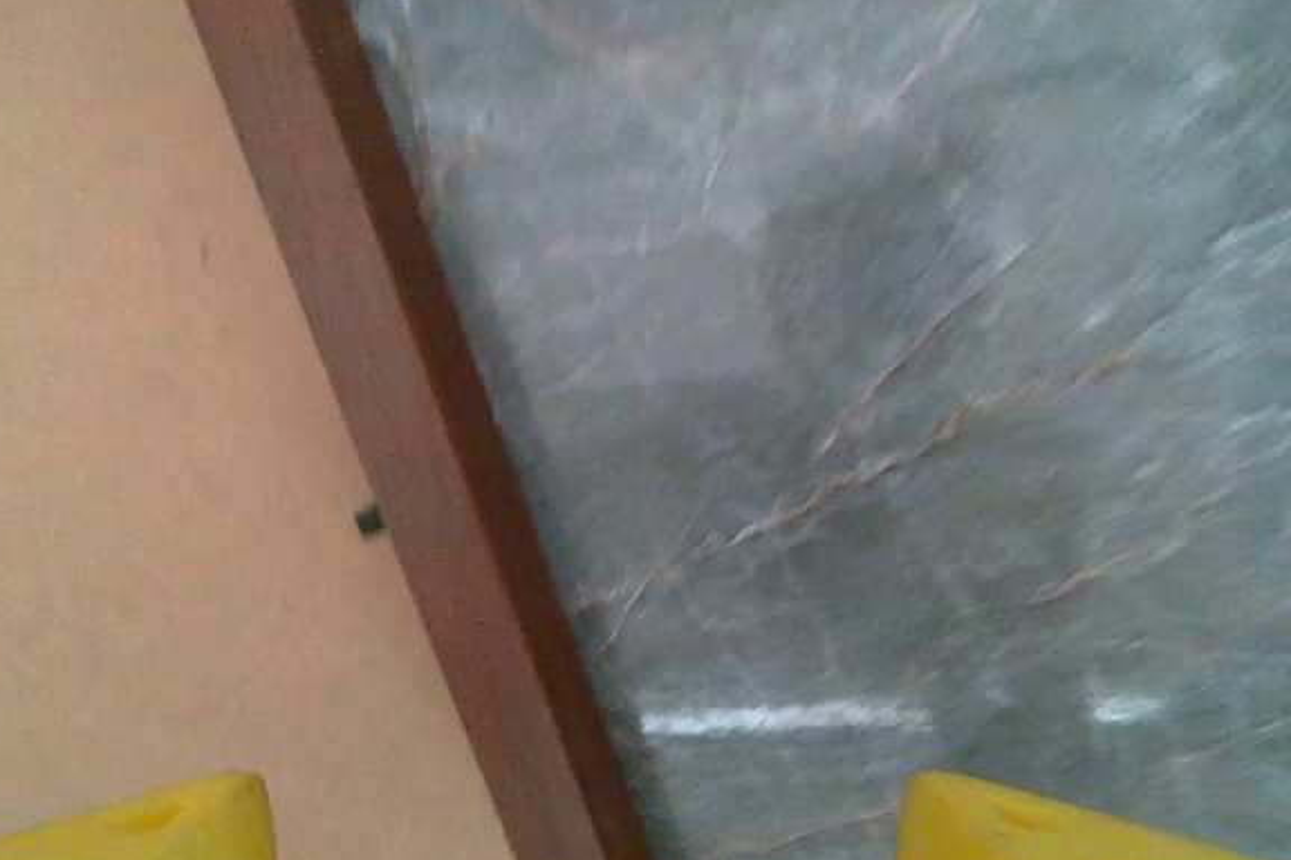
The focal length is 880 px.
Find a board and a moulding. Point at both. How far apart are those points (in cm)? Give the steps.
Board: pixel (81, 404), depth ≈ 15.4 cm
Moulding: pixel (418, 493), depth ≈ 12.5 cm
Difference in the image plane ≈ 6.7 cm
Depth difference = 15.4 − 12.5 = 2.9 cm
Total distance = √(difference in the image plane² + depth difference²) = √(6.7² + 2.9²) = 7.3 cm
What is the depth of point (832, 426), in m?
0.119
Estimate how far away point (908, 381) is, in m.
0.115
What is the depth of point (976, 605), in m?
0.119
